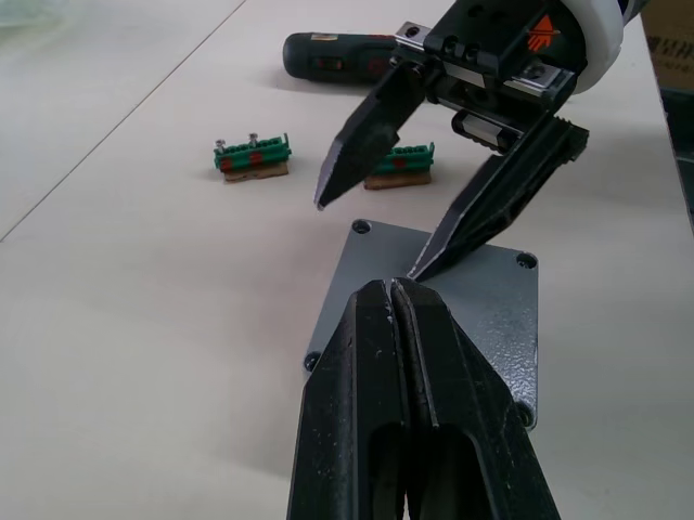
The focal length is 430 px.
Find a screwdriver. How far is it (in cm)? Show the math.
Location: (317, 56)
Edges: (338, 82), (339, 34)
Apparent size = √((339 - 338)² + (82 - 34)²) = 48 px
True size ≈ 3.4 cm
Depth = focal length · true size / apparent size = 430 · 3.4 / 48 = 30.5 cm
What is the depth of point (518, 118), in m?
0.16
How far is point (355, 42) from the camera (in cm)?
31.2
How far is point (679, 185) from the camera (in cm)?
26.3
